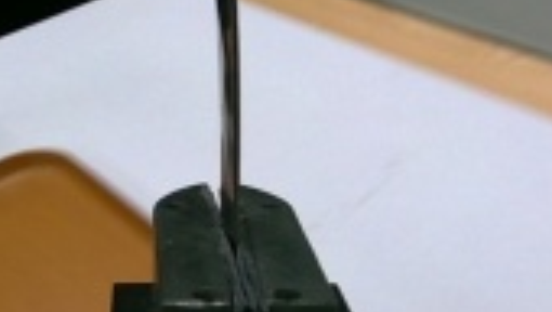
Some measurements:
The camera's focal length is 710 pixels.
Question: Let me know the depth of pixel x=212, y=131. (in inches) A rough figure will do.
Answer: 18in.

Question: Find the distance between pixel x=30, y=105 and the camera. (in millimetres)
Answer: 493mm.

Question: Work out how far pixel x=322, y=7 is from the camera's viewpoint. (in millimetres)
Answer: 632mm.

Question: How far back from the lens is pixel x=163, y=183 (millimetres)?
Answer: 410mm.

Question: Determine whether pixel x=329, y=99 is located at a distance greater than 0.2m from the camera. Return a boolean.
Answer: True

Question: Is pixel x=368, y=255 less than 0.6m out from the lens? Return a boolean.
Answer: True

